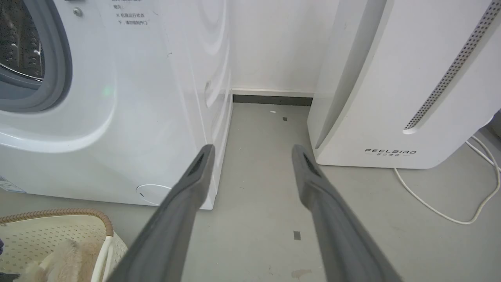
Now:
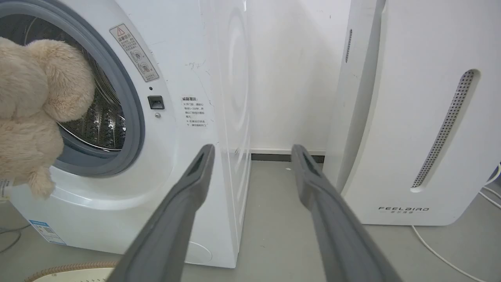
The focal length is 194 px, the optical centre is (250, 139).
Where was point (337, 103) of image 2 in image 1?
[336, 26]
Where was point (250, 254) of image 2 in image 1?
[228, 197]
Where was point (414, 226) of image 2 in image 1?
[396, 169]
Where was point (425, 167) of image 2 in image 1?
[424, 107]
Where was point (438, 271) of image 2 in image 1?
[415, 212]
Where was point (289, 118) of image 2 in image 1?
[277, 52]
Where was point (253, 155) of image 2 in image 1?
[234, 96]
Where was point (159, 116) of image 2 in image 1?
[79, 12]
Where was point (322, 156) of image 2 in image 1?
[310, 98]
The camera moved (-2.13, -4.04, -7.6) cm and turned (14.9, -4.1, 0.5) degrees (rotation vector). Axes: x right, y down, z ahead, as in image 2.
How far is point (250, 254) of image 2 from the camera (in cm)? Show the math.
In image 1: (228, 197)
Lens distortion: small
With the camera's turn undone = (228, 197) rotated by (-14.9, 4.1, -0.5) degrees = (241, 258)
Disparity in x = 241 - 250 = -9 px, too small to triangulate
Depth by eye ≈ 56.9 cm
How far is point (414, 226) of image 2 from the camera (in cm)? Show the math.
In image 1: (396, 169)
Lens distortion: too large to triangulate
Depth by eye ≈ 61.3 cm
